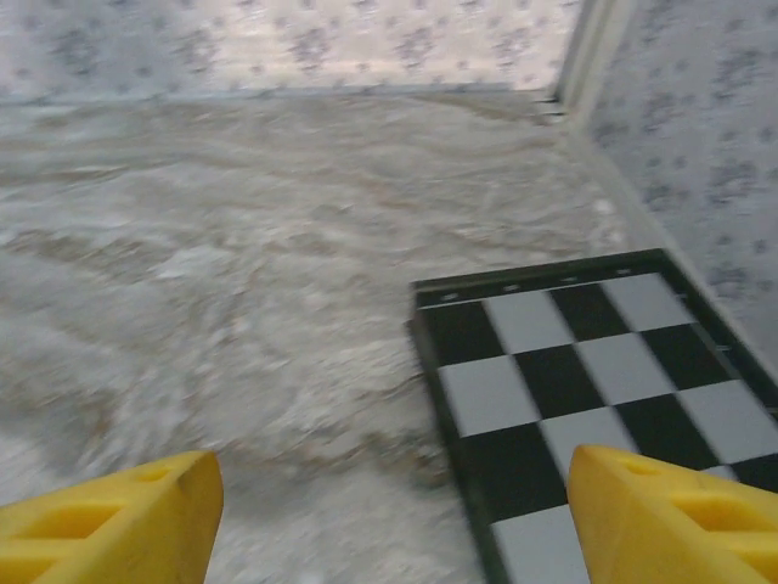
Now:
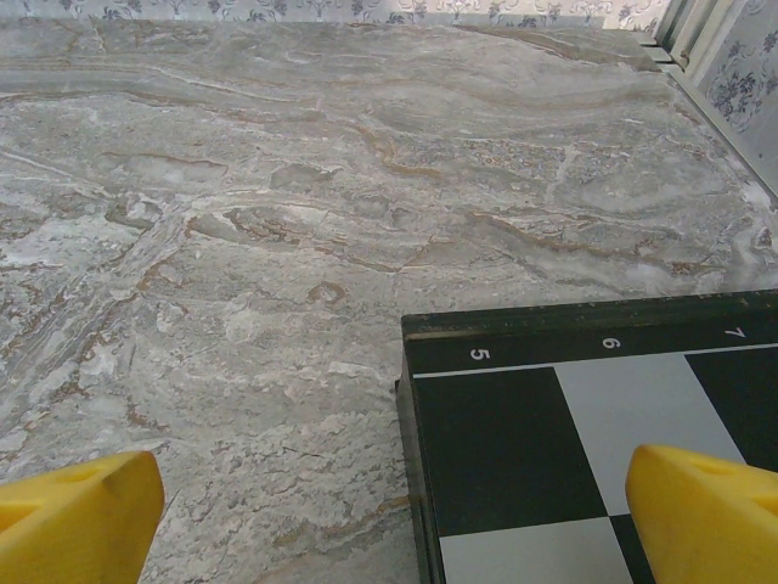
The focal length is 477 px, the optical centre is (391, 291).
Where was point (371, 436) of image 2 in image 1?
[397, 349]
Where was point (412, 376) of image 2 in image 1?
[419, 309]
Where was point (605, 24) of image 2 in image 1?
[515, 87]
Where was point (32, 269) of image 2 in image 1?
[179, 279]
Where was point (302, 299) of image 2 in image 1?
[345, 285]
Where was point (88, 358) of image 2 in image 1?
[232, 324]
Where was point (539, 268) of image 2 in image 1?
[478, 258]
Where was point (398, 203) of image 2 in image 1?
[391, 225]
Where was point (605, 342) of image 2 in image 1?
[509, 287]
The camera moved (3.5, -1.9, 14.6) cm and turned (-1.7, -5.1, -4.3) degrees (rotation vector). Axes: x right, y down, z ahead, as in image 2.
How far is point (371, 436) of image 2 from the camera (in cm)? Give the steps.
Match in image 1: (397, 349)
Lens distortion: small
With the camera's turn undone = (397, 349) rotated by (1.7, 5.1, 4.3) degrees = (436, 337)
Disparity in y = 337 - 436 = -99 px
Pixels from centre = 337 - 291 = 46 px
Depth = (focal length * move down - pixels from centre * move ahead) / disparity = (477 * (-1.9) - 46 * 14.6) / (-99) = (-906.3 - 671.6) / (-99) = -1577.9 / (-99) = 15.9 cm
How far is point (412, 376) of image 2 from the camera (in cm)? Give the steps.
Match in image 1: (419, 309)
Lens distortion: small
With the camera's turn undone = (419, 309) rotated by (1.7, 5.1, 4.3) degrees = (461, 299)
Disparity in y = 299 - 376 = -77 px
Pixels from centre = 299 - 291 = 8 px
Depth = (focal length * move down - pixels from centre * move ahead) / disparity = (477 * (-1.9) - 8 * 14.6) / (-77) = (-906.3 - 116.8) / (-77) = -1023.1 / (-77) = 13.3 cm
